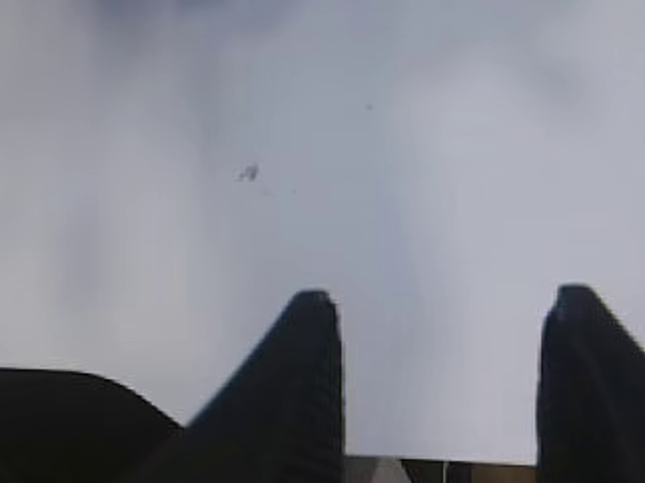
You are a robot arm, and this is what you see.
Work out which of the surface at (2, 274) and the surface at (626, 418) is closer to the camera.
It looks like the surface at (626, 418) is nearer.
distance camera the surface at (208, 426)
It's 90 millimeters away.
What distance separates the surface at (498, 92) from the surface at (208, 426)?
The distance is about 264 millimeters.
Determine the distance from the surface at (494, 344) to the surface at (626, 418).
I get 264 millimeters.
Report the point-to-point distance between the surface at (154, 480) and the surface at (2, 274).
About 306 millimeters apart.
